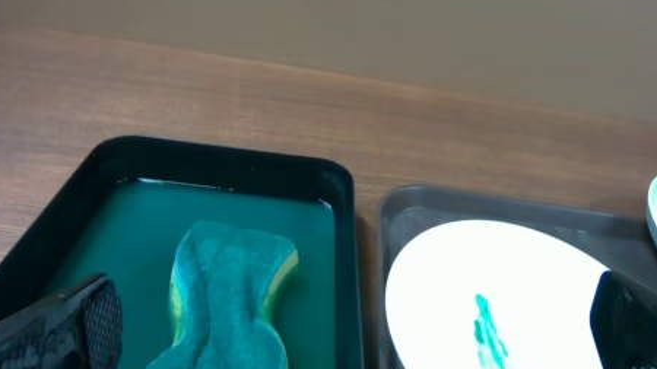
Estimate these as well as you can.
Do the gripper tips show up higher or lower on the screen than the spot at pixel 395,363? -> higher
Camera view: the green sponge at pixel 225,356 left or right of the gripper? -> left
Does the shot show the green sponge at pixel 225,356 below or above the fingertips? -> below
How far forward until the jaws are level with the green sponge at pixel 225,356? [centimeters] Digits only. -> 8.4
